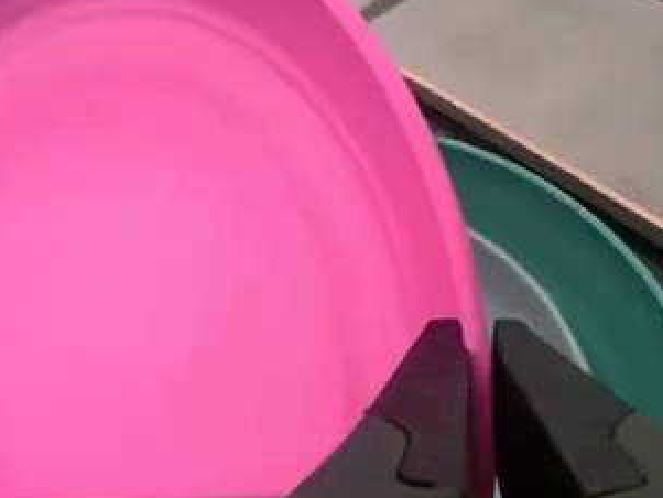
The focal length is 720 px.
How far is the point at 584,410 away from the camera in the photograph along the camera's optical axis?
0.240 ft

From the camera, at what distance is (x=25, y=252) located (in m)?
0.172

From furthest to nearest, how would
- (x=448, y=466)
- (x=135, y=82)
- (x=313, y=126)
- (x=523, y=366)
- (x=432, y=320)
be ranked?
(x=135, y=82)
(x=313, y=126)
(x=432, y=320)
(x=523, y=366)
(x=448, y=466)

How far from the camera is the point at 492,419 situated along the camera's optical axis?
0.092 meters

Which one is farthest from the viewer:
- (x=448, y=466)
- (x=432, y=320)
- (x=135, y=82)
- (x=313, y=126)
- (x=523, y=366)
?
(x=135, y=82)

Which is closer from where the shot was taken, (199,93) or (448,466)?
(448,466)

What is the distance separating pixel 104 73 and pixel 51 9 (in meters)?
0.020

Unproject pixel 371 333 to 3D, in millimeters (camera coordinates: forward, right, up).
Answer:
(130, 8, -15)

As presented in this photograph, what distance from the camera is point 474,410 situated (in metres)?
0.090

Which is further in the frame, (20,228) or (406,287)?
(20,228)

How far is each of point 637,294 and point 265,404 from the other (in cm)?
9.7

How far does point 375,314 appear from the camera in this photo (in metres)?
0.129

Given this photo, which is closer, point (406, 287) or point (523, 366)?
point (523, 366)

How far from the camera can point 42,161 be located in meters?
0.170

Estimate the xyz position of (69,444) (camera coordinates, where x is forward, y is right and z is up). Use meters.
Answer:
(0.161, -0.056, -0.042)

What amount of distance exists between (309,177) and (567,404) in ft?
0.251

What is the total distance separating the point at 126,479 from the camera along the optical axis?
0.503ft

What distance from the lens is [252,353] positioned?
0.143 m

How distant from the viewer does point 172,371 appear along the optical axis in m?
0.152

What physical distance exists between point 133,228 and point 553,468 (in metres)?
0.115

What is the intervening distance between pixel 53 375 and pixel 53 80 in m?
0.066

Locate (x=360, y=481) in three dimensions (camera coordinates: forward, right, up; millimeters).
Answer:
(62, 3, -20)

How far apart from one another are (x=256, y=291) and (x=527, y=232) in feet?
0.299
